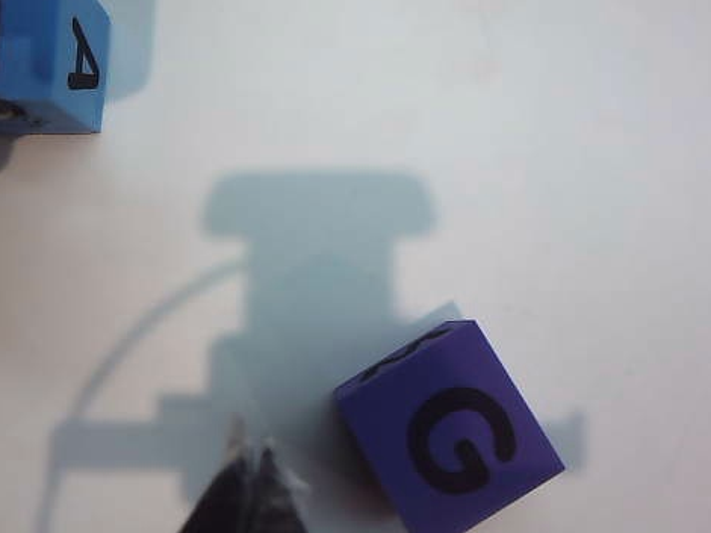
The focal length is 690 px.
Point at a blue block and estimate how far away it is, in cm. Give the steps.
Pixel: (451, 439)
Edges: (375, 475), (515, 389)
Size in pixels = √((515 - 375)² + (475 - 389)²) = 164 px
Physical size ≈ 5.0 cm
Distance = focal length · physical size / size in pixels = 690 · 5.0 / 164 = 21.0 cm
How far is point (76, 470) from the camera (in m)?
0.256
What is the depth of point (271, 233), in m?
0.271
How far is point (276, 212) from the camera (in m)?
0.273
